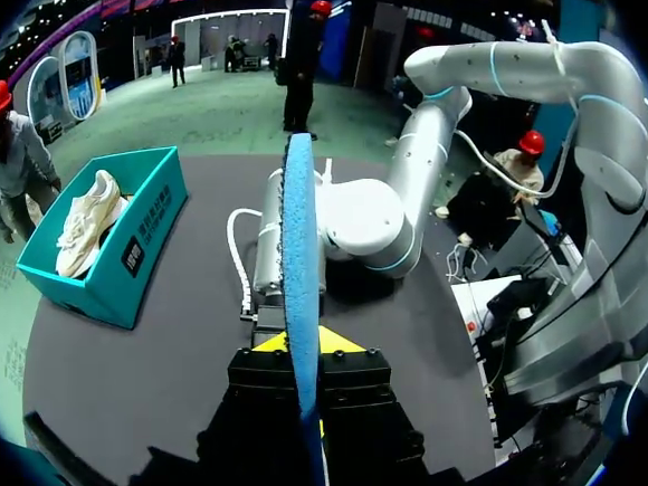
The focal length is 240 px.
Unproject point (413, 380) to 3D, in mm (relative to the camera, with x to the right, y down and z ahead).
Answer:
(147, 224, 319)

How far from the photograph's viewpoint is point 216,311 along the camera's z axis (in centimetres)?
35.5

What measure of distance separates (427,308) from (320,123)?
10.265 ft

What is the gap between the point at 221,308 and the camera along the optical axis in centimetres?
35.9

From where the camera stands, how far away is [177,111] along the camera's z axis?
9.799 ft

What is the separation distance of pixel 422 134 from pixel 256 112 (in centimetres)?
344.8

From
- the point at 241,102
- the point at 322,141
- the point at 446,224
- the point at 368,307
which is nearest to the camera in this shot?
the point at 368,307

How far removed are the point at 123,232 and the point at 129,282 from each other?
0.083m

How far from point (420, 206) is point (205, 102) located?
443.8cm

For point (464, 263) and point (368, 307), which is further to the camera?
point (464, 263)

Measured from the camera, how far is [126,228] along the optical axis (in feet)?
0.923

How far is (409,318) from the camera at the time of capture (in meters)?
0.399

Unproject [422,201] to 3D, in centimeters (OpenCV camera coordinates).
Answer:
(15.2, -6.3, 33.7)

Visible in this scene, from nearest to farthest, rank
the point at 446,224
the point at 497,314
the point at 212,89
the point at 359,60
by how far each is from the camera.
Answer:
1. the point at 497,314
2. the point at 446,224
3. the point at 212,89
4. the point at 359,60

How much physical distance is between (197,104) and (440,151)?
4387 mm

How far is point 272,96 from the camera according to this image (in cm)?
371.5

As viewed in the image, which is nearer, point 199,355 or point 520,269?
point 199,355

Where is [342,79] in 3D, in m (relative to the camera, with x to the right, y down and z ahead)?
(0.480, -4.112, 4.937)

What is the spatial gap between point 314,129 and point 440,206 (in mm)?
1847

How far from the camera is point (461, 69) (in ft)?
0.906

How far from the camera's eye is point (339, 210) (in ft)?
0.956

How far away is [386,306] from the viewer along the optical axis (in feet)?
1.344

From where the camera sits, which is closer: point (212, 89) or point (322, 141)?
point (322, 141)
